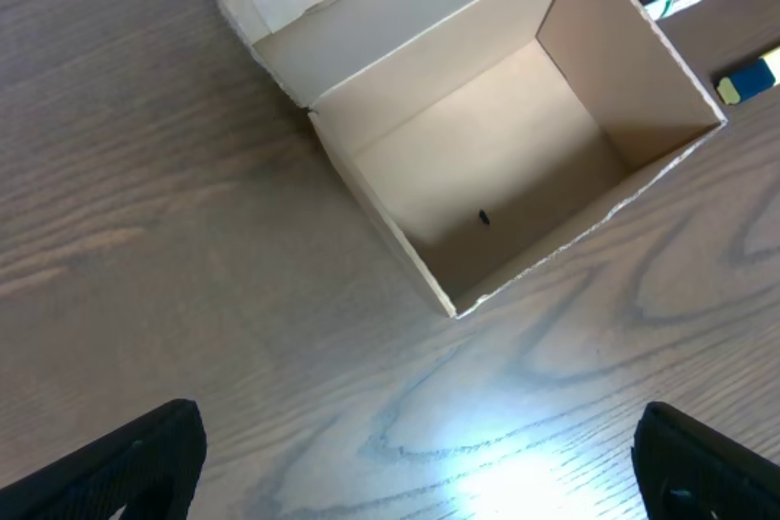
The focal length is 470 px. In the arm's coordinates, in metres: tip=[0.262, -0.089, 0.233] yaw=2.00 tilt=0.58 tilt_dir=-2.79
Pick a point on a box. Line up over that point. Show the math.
Box: at (506, 110)
Going straight down, the gripper lands at: (394, 350)
Gap right in the image ≈ 0.083 m
Gap up in the image ≈ 0.181 m
Image right, in the arm's axes = (cos(yaw), sin(yaw)) = (cos(2.00), sin(2.00)) = (-0.416, 0.909)
Image up, in the arm's axes = (-sin(yaw), cos(yaw)) = (-0.909, -0.416)
Move = gap right × image right + gap up × image up = 0.083 × (-0.416, 0.909) + 0.181 × (-0.909, -0.416) = (-0.199, 0.000) m
Target = tip + move = (0.262, -0.089) + (-0.199, 0.000) = (0.063, -0.089) m
Length of the move = √((-0.199)² + 0.000²) = 0.199 m
Already lined up (within 0.02 m)? 0.199 ≥ 0.02, so no
